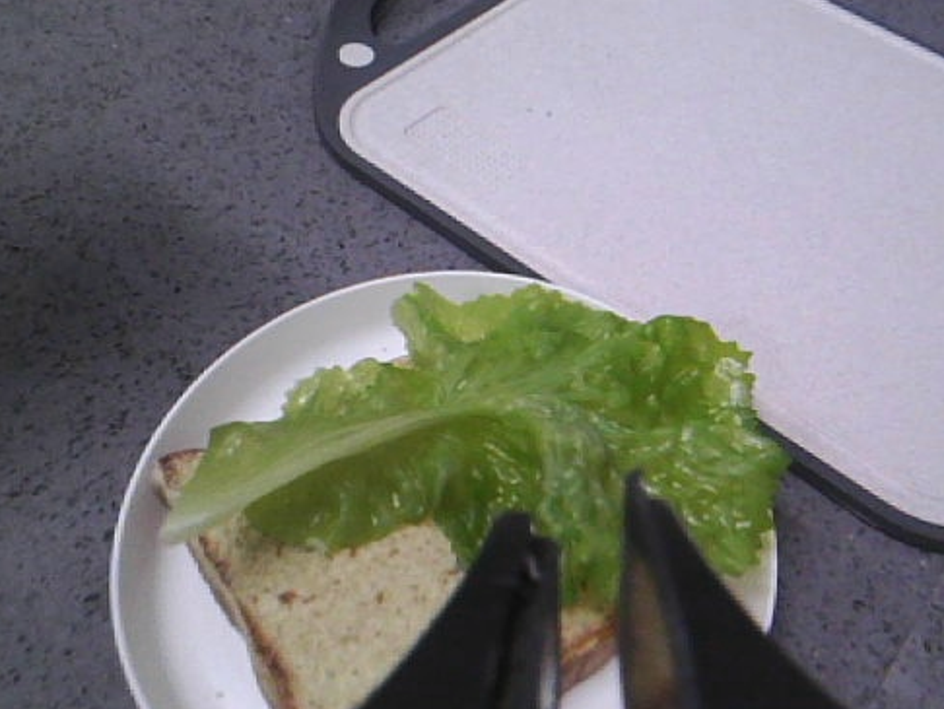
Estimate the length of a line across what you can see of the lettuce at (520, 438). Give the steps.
Actual size ≈ 13.9 cm
Endpoints: (286, 403), (777, 478)
Size in the image = sqrt((777 - 286)^2 + (478 - 403)^2) = 497 px
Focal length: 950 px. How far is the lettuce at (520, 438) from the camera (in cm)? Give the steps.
Distance from the camera = focal length * actual size / size in the image = 950 * 13.9 / 497 = 26.6 cm
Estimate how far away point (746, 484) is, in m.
0.260
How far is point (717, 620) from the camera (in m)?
0.085
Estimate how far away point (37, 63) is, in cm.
41.0
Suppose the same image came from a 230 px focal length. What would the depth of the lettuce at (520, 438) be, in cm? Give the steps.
Distance from the camera = focal length * actual size / size in the image = 230 * 13.9 / 497 = 6.4 cm
